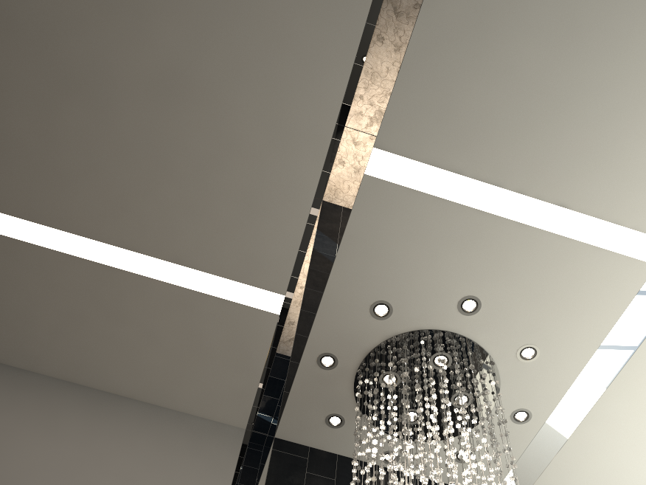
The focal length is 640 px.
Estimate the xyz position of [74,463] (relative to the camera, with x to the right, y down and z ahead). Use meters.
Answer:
(-2.13, 1.86, 5.13)

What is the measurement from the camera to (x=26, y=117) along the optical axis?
4.86 metres

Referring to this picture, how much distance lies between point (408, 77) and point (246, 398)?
313 centimetres

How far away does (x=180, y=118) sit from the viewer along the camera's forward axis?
4777 millimetres

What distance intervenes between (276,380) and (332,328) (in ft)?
2.61

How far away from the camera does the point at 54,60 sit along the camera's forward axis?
15.3 ft

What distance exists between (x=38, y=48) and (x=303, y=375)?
10.5 ft

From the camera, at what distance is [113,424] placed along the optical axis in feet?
18.5

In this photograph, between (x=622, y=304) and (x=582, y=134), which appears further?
(x=622, y=304)

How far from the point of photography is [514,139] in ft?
15.3

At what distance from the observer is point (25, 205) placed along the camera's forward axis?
517cm

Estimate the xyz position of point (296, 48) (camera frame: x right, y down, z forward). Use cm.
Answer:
(-18, -122, 452)

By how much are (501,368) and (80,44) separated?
160 inches

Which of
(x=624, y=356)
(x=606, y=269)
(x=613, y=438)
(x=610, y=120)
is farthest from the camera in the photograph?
(x=613, y=438)

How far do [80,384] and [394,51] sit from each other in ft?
13.4

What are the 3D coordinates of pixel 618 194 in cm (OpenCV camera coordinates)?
(209, -32, 477)

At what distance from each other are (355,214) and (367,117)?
707 millimetres

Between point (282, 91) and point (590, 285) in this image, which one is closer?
point (282, 91)

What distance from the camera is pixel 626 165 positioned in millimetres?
4678

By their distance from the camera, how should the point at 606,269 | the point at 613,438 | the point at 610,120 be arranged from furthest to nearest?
1. the point at 613,438
2. the point at 606,269
3. the point at 610,120

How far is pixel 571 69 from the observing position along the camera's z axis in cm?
445

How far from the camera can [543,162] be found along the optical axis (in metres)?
4.71

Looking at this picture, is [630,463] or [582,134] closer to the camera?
[582,134]
